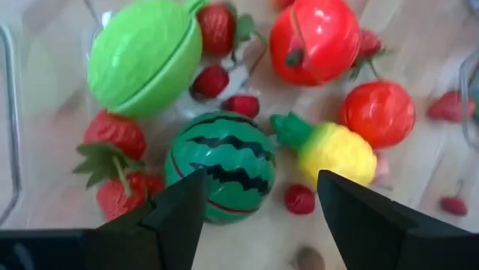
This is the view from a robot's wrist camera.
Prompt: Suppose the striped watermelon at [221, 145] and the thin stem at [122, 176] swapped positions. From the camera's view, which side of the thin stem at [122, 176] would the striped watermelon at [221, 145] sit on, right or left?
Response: Left

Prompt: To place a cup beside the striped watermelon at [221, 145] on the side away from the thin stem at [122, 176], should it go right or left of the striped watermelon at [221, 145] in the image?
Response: Right

